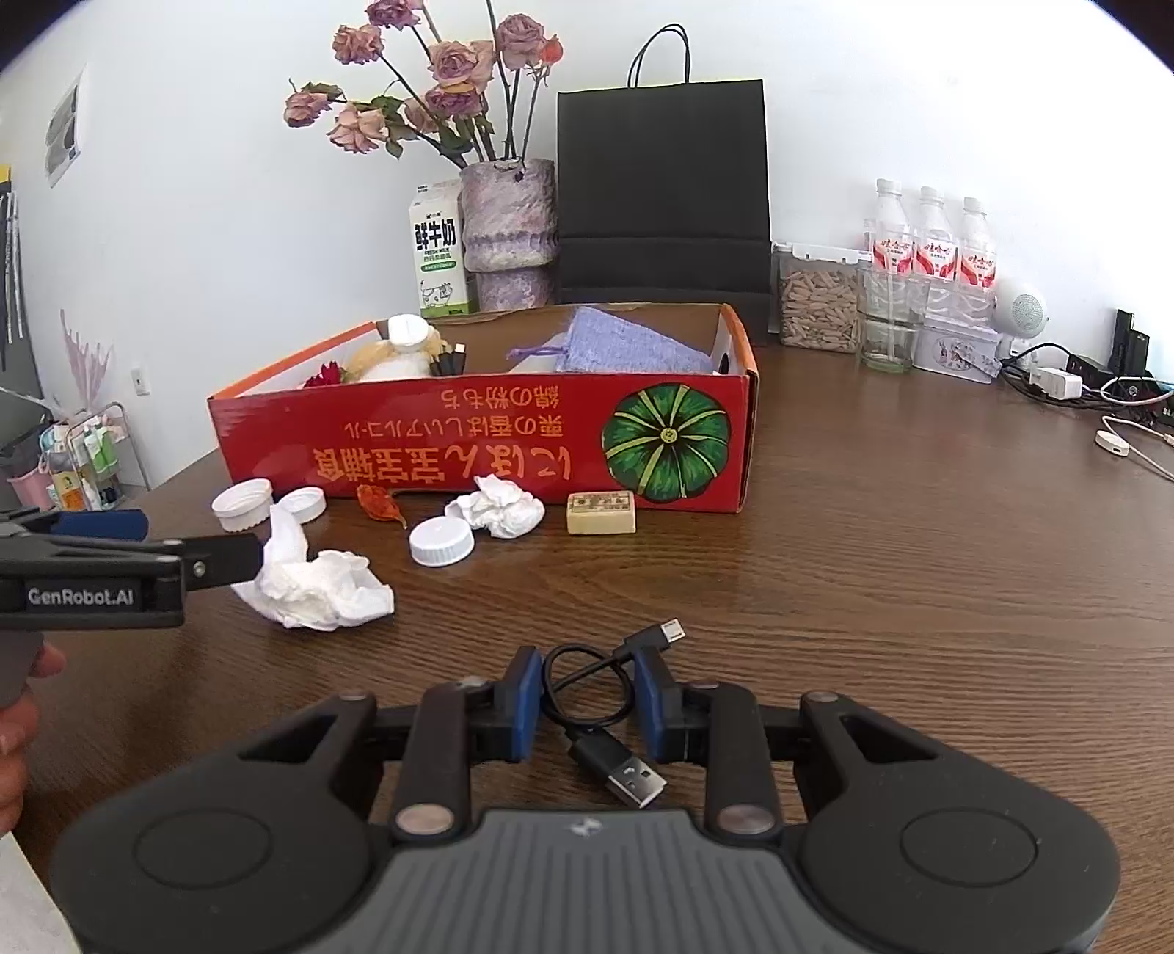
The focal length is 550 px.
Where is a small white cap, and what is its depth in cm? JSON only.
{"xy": [442, 541], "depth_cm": 23.9}
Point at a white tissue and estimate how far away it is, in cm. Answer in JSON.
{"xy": [332, 591], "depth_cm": 19.6}
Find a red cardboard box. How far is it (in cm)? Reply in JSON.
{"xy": [670, 439], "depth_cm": 24.7}
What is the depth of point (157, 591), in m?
0.11
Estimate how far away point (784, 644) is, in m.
0.18
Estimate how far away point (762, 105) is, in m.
0.43
